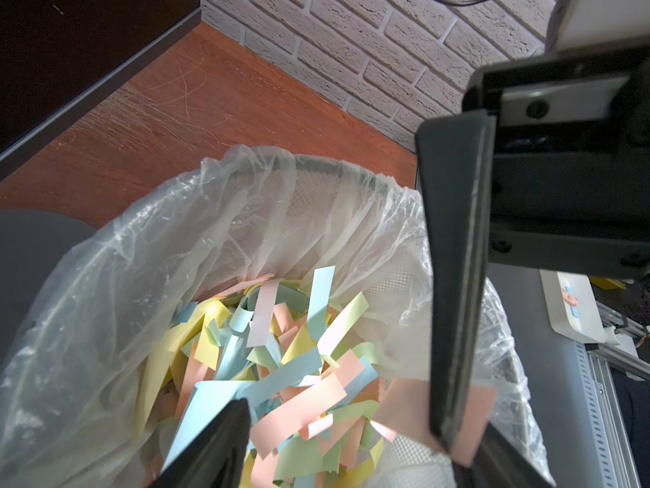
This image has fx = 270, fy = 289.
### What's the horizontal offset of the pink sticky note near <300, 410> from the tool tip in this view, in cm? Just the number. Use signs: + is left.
3.6

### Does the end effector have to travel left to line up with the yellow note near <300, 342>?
Yes

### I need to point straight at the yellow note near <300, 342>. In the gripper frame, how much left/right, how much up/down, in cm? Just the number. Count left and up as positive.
(4.4, -8.6)

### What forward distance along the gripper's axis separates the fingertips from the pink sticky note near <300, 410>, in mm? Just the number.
60

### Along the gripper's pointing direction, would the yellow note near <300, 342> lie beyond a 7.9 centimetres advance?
Yes

